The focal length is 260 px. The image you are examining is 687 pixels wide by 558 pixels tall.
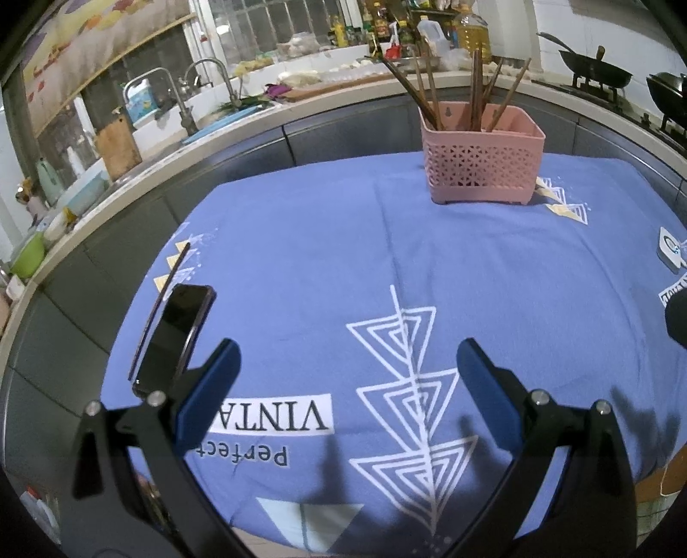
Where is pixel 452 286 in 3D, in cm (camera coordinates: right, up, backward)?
(10.3, -1.4, -24.7)

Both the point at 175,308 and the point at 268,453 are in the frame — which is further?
the point at 175,308

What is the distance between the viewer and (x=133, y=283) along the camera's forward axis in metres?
0.666

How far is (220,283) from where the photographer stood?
312 mm

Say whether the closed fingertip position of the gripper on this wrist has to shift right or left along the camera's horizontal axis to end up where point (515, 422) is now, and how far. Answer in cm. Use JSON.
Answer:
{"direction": "right", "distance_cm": 4.9}

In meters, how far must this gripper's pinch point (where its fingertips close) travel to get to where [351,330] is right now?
0.108

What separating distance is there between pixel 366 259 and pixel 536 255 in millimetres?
199

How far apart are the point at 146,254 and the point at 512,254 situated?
2.916ft

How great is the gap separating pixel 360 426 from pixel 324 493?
0.212ft

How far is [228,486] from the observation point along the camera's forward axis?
0.516ft

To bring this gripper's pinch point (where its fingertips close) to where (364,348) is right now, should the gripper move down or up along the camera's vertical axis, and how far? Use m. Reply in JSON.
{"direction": "down", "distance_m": 0.031}

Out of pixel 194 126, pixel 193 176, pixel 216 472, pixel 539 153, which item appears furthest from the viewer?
pixel 194 126

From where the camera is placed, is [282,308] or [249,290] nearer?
[282,308]

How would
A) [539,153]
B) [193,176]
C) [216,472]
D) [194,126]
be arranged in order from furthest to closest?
[194,126], [193,176], [539,153], [216,472]

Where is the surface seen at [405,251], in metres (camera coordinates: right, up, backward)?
(0.063, 0.023, -0.288)

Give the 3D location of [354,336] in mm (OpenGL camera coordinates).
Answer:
(6, -57, -233)

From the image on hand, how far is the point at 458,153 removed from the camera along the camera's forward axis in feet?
0.903

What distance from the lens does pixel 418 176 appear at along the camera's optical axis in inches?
15.48

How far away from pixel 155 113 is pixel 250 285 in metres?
1.099

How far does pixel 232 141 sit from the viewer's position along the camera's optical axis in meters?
0.573

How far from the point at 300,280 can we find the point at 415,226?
0.152 metres

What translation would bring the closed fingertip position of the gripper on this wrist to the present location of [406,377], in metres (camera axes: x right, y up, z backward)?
(0.048, -0.050, -0.069)

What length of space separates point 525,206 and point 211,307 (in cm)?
43.6

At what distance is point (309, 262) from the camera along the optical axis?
30.5 centimetres

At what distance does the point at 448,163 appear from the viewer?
289mm

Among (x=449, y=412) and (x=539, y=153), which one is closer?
(x=449, y=412)

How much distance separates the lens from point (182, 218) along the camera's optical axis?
641mm
